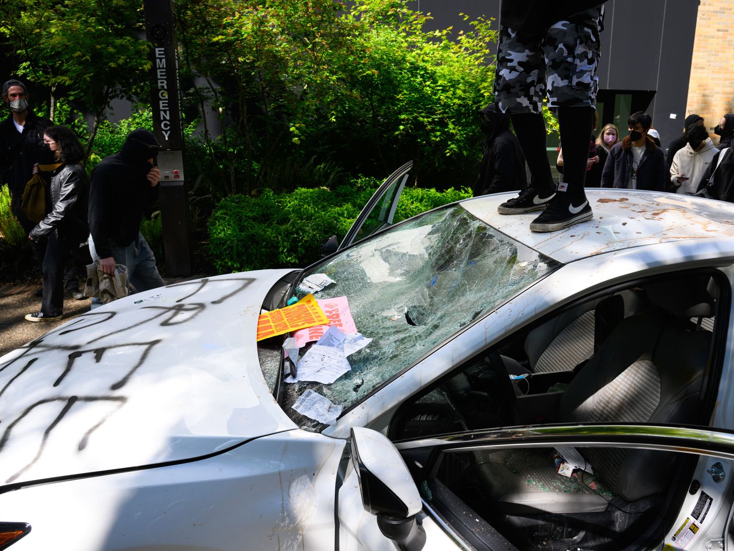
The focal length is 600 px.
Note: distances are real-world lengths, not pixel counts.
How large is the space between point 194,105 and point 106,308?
6.24 metres

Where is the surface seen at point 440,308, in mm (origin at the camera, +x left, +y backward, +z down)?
(-256, -2102, 115)

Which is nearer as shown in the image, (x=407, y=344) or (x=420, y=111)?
(x=407, y=344)

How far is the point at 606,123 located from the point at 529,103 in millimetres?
11759

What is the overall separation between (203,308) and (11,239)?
5128 millimetres

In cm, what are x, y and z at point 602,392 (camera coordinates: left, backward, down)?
(-92, -234, 46)

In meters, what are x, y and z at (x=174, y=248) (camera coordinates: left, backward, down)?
(2.05, -6.47, -0.29)

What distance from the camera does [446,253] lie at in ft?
8.10

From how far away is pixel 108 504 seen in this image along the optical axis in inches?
62.9

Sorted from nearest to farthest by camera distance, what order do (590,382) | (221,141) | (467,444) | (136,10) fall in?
(467,444) → (590,382) → (136,10) → (221,141)

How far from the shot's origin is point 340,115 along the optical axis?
8.52 metres

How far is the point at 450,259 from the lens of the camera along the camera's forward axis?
2.40m

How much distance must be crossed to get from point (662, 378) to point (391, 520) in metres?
1.27

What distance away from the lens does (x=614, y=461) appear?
84.0 inches

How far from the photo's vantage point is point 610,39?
40.7 ft

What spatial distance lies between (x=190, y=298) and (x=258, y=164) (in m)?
6.17

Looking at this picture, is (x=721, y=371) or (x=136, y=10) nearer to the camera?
(x=721, y=371)

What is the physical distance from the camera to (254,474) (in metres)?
1.65

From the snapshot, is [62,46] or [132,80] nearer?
[62,46]

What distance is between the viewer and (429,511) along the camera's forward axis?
1.64 meters

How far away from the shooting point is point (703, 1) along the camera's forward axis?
1286cm

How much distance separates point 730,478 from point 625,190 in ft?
4.97

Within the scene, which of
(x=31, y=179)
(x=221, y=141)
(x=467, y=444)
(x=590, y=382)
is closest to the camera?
(x=467, y=444)
